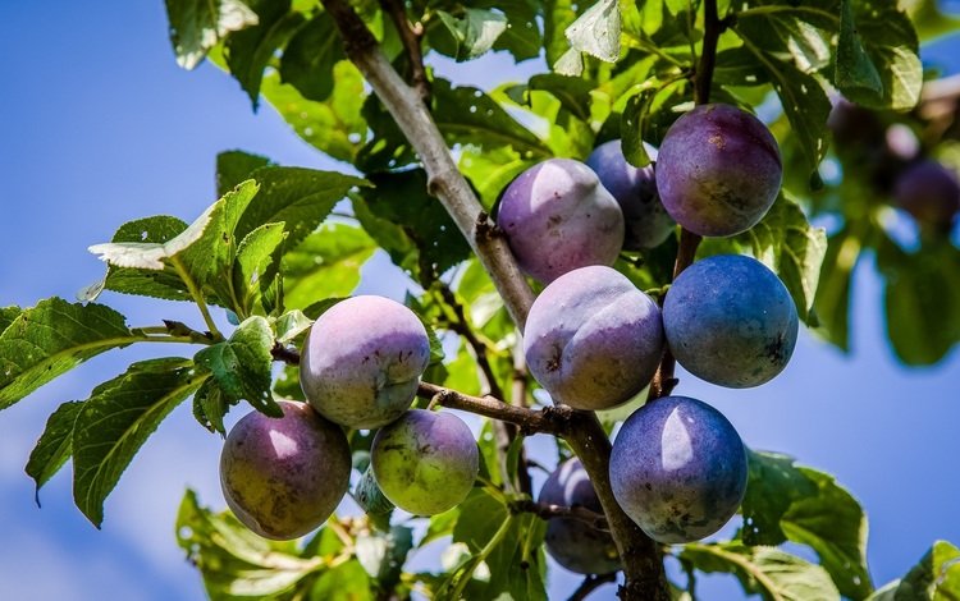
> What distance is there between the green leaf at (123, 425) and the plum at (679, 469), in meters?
0.173 m.
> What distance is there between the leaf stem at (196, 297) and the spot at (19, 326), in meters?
0.054 m.
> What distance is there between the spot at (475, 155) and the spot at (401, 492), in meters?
0.216 m.
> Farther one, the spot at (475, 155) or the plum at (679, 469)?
The spot at (475, 155).
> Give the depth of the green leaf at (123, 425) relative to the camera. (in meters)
0.534 m.
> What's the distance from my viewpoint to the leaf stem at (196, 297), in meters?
0.531 m.
